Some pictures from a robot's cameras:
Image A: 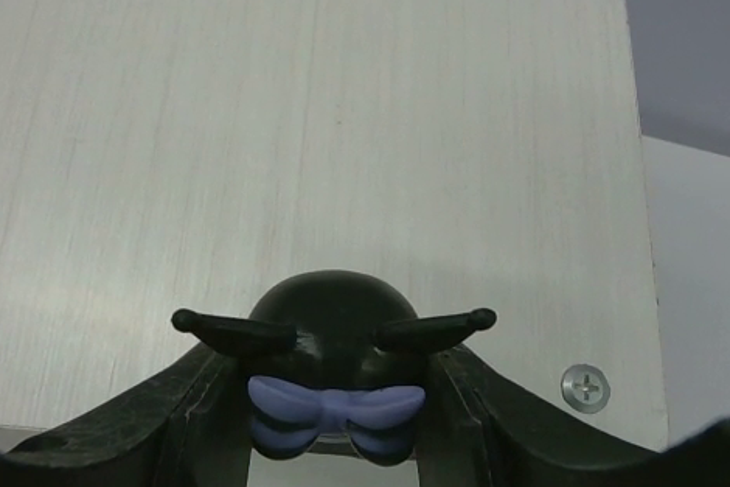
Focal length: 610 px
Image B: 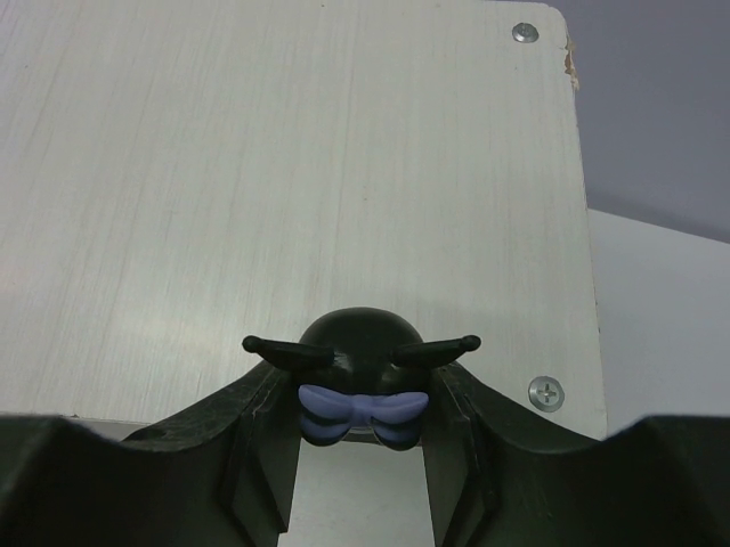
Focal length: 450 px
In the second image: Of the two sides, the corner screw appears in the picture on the right.
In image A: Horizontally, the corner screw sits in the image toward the right.
